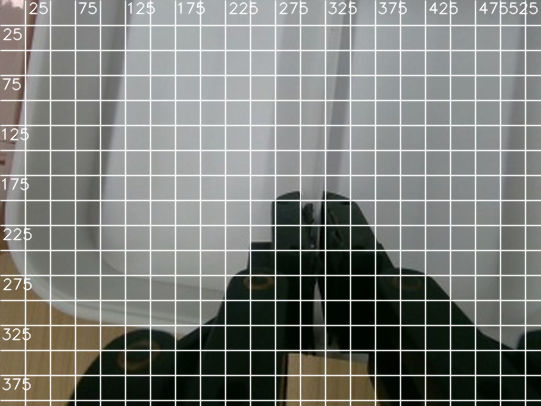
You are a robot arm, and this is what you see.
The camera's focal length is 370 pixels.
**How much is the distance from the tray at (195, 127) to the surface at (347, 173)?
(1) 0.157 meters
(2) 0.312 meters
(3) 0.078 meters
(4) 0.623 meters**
3

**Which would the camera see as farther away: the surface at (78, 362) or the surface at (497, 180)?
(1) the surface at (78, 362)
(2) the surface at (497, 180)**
1

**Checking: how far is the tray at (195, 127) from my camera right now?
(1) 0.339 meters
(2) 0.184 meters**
2

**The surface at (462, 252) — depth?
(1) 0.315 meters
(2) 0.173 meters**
2

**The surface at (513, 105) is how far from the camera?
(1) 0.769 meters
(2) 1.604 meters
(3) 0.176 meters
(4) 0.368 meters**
3

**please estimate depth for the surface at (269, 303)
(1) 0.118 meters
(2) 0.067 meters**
2

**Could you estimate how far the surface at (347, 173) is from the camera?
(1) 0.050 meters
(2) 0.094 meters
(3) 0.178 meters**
3

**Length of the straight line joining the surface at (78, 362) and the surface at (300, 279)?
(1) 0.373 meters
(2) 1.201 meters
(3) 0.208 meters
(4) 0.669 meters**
3

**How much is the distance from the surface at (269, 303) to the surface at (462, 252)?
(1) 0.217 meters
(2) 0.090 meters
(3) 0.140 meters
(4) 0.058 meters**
3

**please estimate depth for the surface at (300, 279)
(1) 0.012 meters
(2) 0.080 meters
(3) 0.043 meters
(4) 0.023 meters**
2

